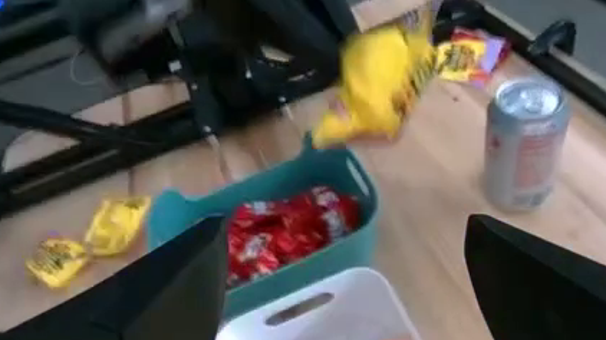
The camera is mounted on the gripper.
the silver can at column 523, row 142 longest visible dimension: 5in.
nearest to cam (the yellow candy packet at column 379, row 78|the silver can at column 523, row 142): The yellow candy packet.
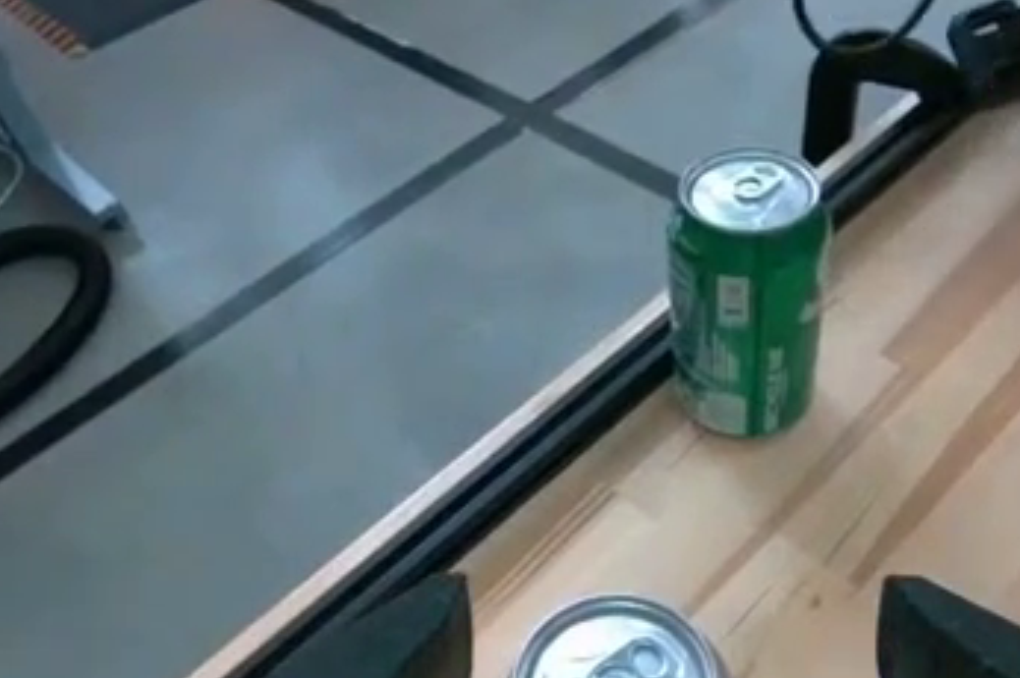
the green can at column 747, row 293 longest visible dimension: 5in.
